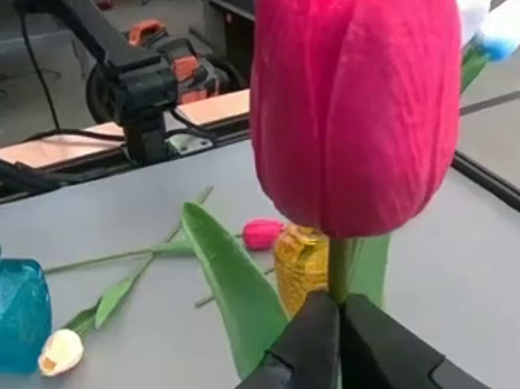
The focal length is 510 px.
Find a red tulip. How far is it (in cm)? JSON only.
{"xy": [351, 84], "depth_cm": 8.1}
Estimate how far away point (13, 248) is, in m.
0.56
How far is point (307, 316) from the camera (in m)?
0.09
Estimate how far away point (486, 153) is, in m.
2.35
